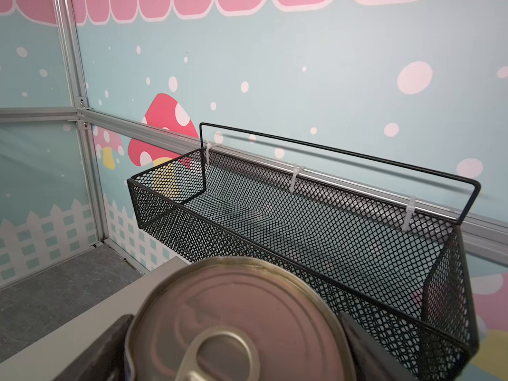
Question: How far left/right must the TCP travel to sit in line with the basket at x=386, y=274 in millimeters?
Answer: right: 202

Question: How far to go forward till I'm level with the basket at x=386, y=274 in millimeters?
Answer: 166

